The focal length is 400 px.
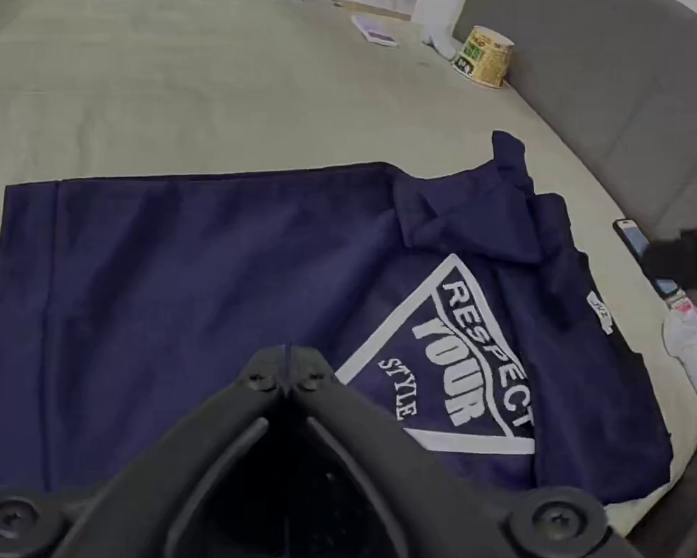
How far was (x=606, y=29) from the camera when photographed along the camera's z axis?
0.585m

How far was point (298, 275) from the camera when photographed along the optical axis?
33.3 cm

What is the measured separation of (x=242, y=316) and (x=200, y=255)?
6.4 cm

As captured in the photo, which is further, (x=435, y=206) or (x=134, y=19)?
(x=134, y=19)

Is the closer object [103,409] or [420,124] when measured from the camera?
[103,409]

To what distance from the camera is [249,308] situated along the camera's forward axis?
0.300 meters

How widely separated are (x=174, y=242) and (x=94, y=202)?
0.078m

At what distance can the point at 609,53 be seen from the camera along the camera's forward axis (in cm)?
59.5

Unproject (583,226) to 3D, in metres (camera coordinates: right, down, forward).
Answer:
(0.370, -0.063, 0.564)

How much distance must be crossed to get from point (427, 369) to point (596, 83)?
0.697 meters

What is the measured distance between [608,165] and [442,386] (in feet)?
2.051

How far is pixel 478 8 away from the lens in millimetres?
882

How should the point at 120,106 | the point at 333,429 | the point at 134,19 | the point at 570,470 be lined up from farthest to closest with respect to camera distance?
the point at 134,19
the point at 120,106
the point at 570,470
the point at 333,429

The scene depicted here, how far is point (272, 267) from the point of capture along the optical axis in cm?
32.8

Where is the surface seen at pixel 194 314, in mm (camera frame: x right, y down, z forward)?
(-111, 30, 281)

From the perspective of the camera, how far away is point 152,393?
0.239m

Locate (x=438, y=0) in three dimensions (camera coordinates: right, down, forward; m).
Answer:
(0.371, -0.991, 1.208)

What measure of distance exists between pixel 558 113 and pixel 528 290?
1.838 ft

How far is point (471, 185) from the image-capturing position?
18.18 inches

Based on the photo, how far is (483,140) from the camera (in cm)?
61.6

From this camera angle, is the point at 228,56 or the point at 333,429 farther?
the point at 228,56

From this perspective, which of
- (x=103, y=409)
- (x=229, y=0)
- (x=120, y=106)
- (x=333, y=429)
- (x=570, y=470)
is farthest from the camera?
(x=229, y=0)

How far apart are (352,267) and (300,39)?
0.535m
